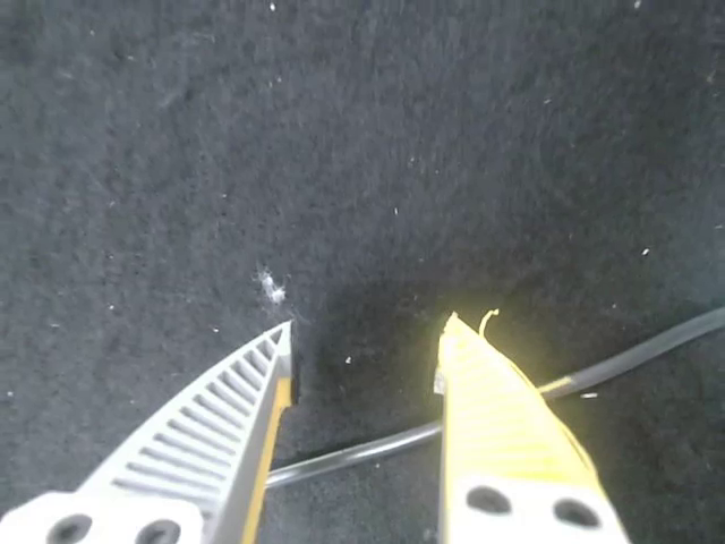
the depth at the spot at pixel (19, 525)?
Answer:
About 6.7 cm.
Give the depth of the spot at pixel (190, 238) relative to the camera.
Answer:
About 13.3 cm.
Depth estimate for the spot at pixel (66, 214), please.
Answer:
About 13.3 cm.
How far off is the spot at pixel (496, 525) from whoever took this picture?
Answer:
About 6.8 cm.
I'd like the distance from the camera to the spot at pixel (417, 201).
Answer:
About 13.2 cm.
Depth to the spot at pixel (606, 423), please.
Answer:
About 13.7 cm.
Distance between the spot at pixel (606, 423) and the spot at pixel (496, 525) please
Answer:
About 8.5 cm.
